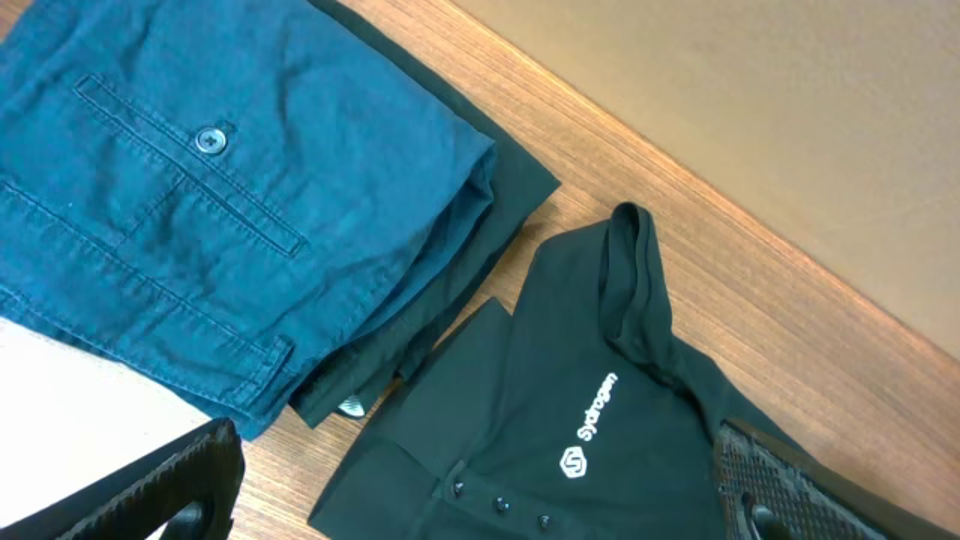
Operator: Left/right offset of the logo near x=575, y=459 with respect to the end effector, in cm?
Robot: Right: 7.6 centimetres
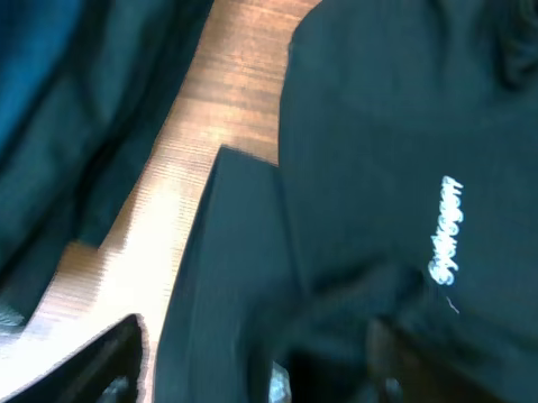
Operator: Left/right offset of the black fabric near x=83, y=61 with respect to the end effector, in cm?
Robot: Left: 7.4 centimetres
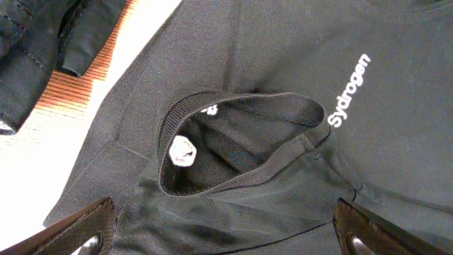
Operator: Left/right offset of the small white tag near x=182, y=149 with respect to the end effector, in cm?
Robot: Left: 2.4 centimetres
